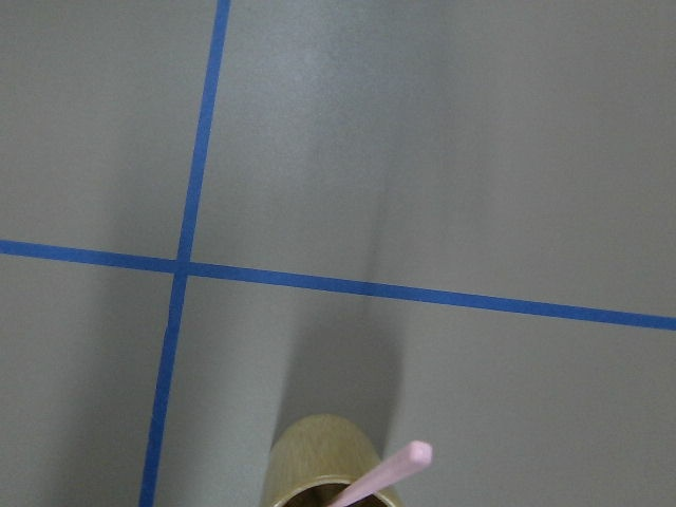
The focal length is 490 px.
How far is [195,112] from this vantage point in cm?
37.5

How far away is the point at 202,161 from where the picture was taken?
0.37 meters

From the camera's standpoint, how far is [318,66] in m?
0.39

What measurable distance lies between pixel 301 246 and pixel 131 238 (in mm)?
126

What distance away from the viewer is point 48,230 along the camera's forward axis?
0.36 m

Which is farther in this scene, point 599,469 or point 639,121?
point 639,121

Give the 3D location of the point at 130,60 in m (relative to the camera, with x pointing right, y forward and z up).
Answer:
(-0.161, 0.376, 0.147)

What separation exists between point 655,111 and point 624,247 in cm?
11.7

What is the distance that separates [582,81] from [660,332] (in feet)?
0.69

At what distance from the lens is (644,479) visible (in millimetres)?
371

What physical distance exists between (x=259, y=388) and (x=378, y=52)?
27.6 centimetres

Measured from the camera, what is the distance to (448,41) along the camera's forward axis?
0.39 metres

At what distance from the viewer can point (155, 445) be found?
35.1 cm

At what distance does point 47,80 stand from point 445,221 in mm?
323

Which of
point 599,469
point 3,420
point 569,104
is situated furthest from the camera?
point 569,104

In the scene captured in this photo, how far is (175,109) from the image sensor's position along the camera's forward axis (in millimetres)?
374

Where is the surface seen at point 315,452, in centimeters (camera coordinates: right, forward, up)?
(-1.3, 27.3, -11.2)

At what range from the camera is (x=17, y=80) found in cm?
36.9

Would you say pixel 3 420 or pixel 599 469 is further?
pixel 599 469

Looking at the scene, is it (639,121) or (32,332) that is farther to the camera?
(639,121)

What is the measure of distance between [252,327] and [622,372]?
286 mm

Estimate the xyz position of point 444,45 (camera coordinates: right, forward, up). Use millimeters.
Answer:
(84, 392, 166)

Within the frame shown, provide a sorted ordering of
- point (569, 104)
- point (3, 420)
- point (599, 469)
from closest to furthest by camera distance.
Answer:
point (3, 420) → point (599, 469) → point (569, 104)
